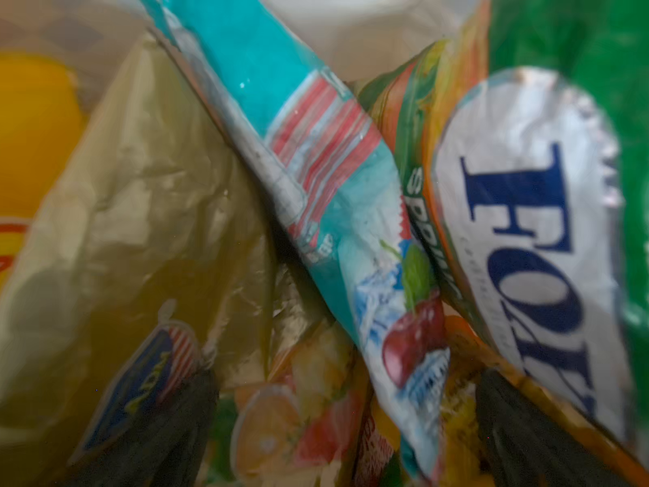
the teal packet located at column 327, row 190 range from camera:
2.9 in
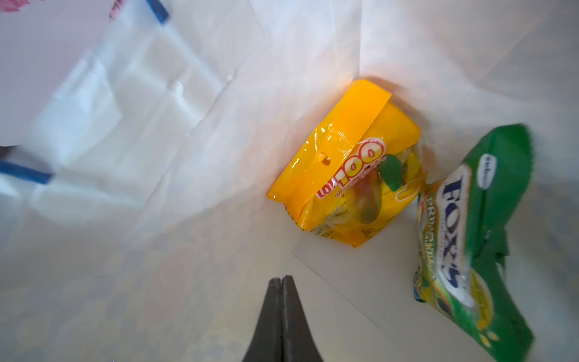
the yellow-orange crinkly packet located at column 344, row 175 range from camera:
6.8 in
